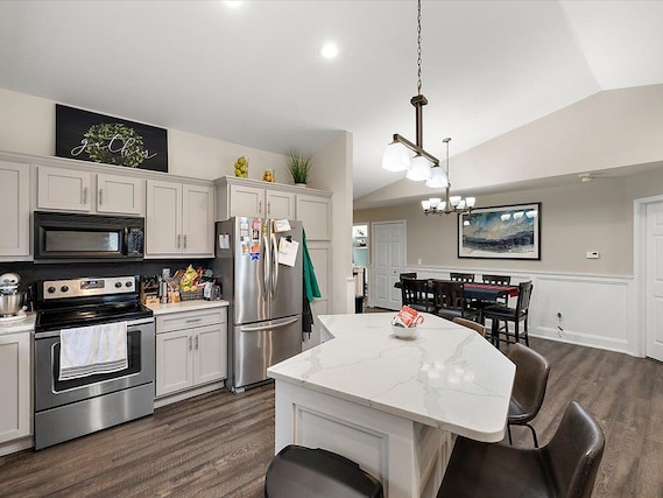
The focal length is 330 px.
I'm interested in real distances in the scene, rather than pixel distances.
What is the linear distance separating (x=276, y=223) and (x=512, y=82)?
290 centimetres

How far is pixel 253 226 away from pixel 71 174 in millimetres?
1516

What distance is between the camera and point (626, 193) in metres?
4.39

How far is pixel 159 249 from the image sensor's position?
10.4 ft

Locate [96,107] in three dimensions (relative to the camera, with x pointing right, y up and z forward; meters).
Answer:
(-2.11, 1.26, 2.97)

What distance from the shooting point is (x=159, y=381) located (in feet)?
9.39

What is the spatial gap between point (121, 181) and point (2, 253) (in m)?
0.98

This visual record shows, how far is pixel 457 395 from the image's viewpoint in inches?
47.5

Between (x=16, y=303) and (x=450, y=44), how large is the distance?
13.1 ft

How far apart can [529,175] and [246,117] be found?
374 centimetres

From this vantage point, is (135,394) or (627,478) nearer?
(627,478)

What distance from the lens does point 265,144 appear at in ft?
13.4

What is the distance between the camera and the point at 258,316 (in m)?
3.36

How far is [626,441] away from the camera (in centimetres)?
240

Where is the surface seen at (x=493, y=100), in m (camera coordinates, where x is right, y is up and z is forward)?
(1.87, 1.71, 3.81)

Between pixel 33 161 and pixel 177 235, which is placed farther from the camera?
pixel 177 235

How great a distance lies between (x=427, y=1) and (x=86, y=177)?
3006 millimetres

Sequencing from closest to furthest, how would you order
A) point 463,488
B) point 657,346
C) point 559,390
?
point 463,488
point 559,390
point 657,346

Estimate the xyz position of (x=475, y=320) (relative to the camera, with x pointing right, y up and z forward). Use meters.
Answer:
(1.99, -0.98, 4.54)

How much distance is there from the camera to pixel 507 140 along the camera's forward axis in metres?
4.69

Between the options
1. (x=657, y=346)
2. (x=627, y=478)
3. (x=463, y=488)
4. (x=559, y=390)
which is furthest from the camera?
(x=657, y=346)

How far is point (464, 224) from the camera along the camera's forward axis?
5995 millimetres

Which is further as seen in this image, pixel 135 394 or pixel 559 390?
pixel 559 390
